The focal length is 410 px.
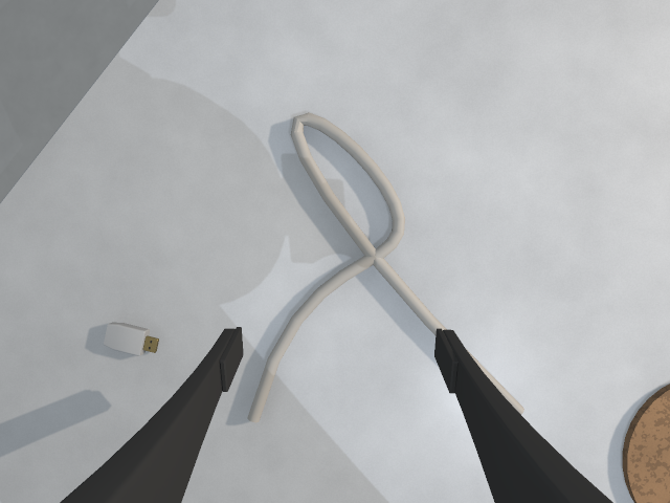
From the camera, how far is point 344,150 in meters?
0.22

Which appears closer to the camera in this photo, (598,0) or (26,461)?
(598,0)

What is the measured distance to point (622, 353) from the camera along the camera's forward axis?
0.711 feet

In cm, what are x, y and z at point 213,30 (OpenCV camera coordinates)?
(-6.7, -12.1, 22.2)

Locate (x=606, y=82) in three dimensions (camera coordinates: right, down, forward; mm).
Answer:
(143, -89, 214)

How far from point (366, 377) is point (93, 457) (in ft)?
0.53

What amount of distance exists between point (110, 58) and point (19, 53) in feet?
0.76

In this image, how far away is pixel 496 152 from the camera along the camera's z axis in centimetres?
21.7

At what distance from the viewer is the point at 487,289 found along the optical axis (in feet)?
0.72

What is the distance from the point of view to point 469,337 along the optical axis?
220mm

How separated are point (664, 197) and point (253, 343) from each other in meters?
0.23

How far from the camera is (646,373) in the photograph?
0.22 meters

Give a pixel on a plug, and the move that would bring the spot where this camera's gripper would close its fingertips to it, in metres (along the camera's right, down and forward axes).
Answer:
(130, 339), offset (-0.113, 0.014, 0.071)

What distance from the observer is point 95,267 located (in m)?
0.23

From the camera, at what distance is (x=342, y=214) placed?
0.21 meters

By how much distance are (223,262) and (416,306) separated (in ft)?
0.35
